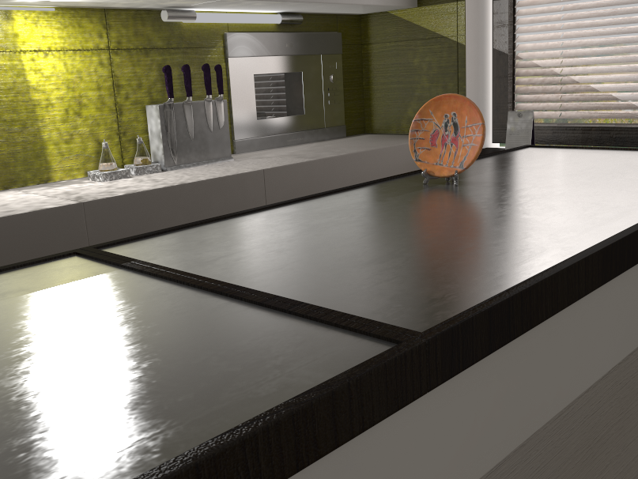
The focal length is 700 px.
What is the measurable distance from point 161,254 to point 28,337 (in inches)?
13.3

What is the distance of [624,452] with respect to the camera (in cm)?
174

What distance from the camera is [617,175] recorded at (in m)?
1.51

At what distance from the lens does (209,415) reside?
54 centimetres

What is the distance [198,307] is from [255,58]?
2.16 metres

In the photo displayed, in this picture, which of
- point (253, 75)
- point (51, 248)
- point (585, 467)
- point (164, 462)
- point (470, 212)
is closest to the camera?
point (164, 462)

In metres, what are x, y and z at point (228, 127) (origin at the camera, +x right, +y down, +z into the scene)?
(-0.33, -0.41, 2.57)

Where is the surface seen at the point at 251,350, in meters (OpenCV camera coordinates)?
(-0.06, 0.11, 0.67)

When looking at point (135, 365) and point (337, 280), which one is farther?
point (337, 280)

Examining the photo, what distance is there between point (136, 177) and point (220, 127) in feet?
1.35

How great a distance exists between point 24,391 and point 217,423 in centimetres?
19

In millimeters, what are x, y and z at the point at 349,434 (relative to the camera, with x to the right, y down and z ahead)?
(25, 163, 586)

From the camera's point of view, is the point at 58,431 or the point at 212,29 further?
the point at 212,29

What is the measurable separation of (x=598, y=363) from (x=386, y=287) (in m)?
0.37

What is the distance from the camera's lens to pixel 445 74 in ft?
9.81

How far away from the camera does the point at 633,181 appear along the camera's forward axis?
1.44 meters

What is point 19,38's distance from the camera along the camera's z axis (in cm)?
213

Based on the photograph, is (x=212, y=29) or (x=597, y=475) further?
(x=212, y=29)

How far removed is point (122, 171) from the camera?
2.25 metres

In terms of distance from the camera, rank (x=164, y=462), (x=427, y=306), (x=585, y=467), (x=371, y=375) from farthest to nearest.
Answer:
(x=585, y=467) → (x=427, y=306) → (x=371, y=375) → (x=164, y=462)

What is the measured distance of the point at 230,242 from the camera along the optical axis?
3.63 ft

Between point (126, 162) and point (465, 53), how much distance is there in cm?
145

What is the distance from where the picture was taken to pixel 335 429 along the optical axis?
573 millimetres
